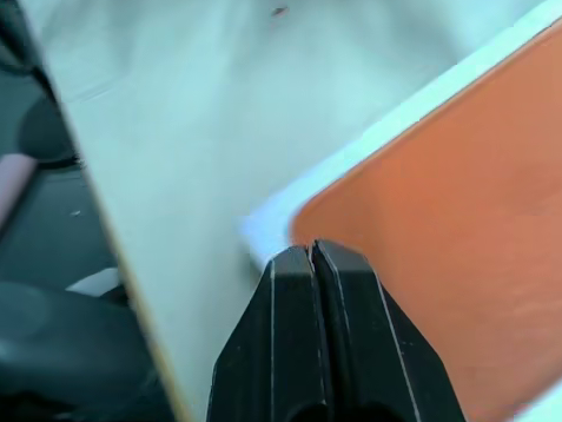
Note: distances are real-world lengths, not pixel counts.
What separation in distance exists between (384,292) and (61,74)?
253 millimetres

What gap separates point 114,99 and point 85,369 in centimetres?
25.7

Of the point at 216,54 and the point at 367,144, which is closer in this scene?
the point at 367,144

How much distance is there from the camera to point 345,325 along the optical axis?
0.212ft

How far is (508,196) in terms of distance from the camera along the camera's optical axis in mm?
125

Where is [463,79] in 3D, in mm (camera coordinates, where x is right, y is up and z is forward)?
(59, 42, 151)

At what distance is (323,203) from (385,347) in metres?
0.078

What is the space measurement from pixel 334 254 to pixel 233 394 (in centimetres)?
3.3

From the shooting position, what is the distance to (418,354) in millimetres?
63

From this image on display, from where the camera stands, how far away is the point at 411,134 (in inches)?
5.67

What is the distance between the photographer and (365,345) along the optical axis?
0.203 ft

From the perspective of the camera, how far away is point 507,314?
0.108 m

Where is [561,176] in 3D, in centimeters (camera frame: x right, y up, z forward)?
(7.6, 0.9, 12.5)

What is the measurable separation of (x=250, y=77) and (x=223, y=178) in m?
0.059

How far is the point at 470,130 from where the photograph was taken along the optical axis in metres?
0.140

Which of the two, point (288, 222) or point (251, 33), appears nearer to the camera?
point (288, 222)

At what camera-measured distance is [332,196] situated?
138 millimetres

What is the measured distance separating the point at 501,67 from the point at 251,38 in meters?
0.126

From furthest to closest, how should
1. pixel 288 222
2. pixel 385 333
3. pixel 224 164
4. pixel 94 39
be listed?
pixel 94 39
pixel 224 164
pixel 288 222
pixel 385 333

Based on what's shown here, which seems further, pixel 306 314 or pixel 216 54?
pixel 216 54

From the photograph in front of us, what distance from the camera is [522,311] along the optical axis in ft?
0.352

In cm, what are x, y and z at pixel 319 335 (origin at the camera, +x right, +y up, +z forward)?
(0.5, -1.7, 6.4)

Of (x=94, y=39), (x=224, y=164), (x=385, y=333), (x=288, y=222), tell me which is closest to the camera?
(x=385, y=333)
